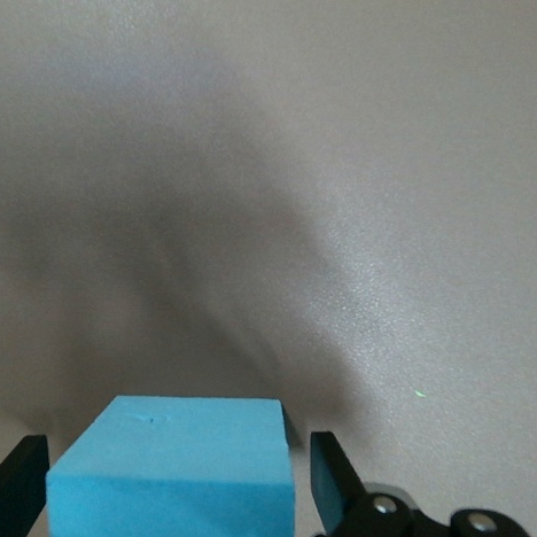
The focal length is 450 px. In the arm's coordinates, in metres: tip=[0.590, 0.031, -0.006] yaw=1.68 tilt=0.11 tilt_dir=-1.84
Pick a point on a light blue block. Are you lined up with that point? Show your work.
Light blue block: pixel (172, 465)
Where the gripper would land: (181, 438)
Offset right in the image ≈ 0.007 m, after correcting for the viewing angle (in raw pixels, the point is left of the landing spot)
Offset up in the image ≈ 0.017 m, after correcting for the viewing angle (in raw pixels, the point is below the landing spot)
Image right, in the arm's axes = (cos(yaw), sin(yaw)) = (cos(1.68), sin(1.68)) = (-0.109, 0.994)
Image up, in the arm's axes = (-sin(yaw), cos(yaw)) = (-0.994, -0.109)
Move = offset right × image right + offset up × image up = 0.007 × (-0.109, 0.994) + 0.017 × (-0.994, -0.109) = (-0.018, 0.005) m
Target = tip + move = (0.590, 0.031) + (-0.018, 0.005) = (0.572, 0.036) m
Distance to move = √((-0.018)² + 0.005²) = 0.019 m
Lined up (within 0.02 m)? 0.019 < 0.02, so yes
